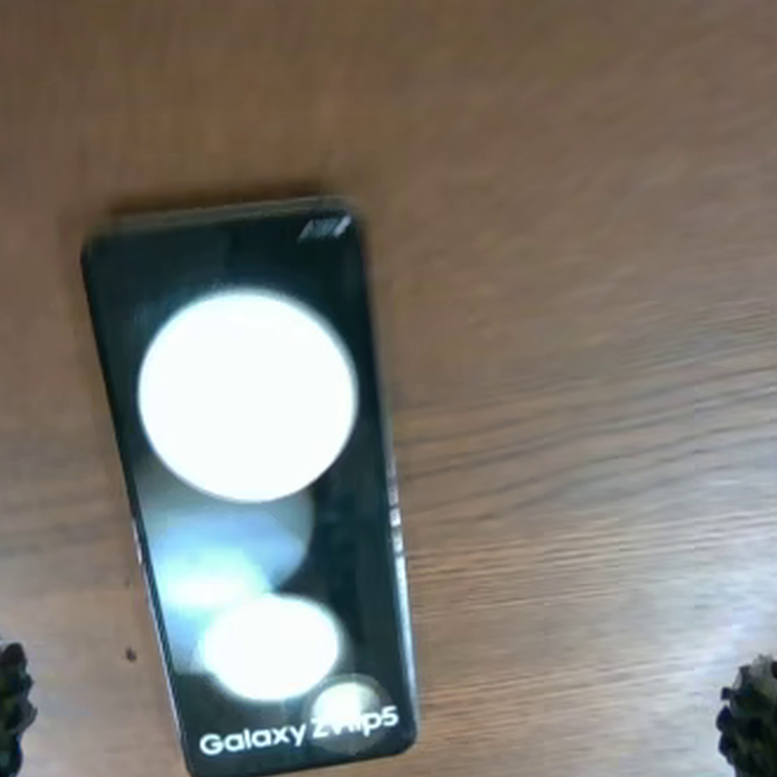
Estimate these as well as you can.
Operator: How far does the phone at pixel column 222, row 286 sit from the gripper fingertips? Roughly is fine. Write numbers in words.
Robot: fourteen centimetres
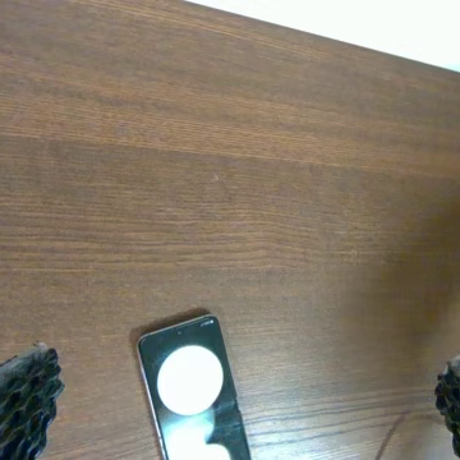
Operator: How far does the phone sit from the gripper fingertips? Roughly is fine. Write numbers in words.
Robot: twenty-seven centimetres
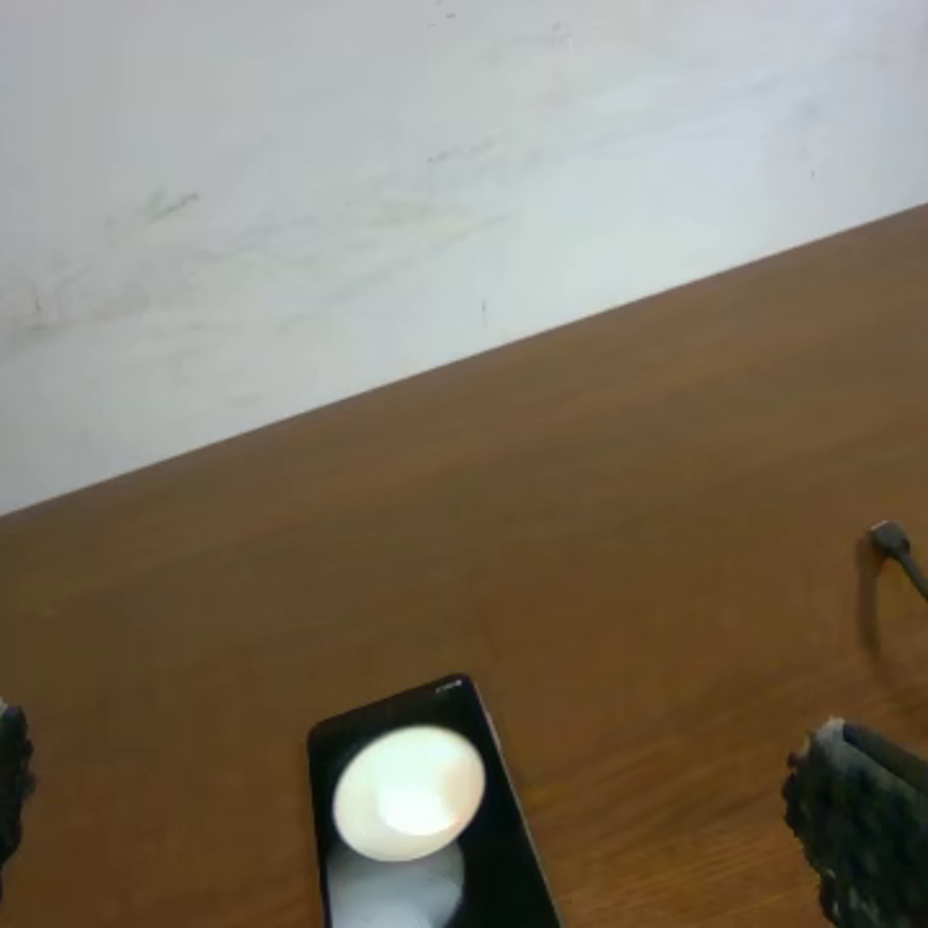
Operator: How far does the phone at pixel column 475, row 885 sit from the gripper fingertips? Roughly is fine. Write numbers in words.
Robot: twenty centimetres
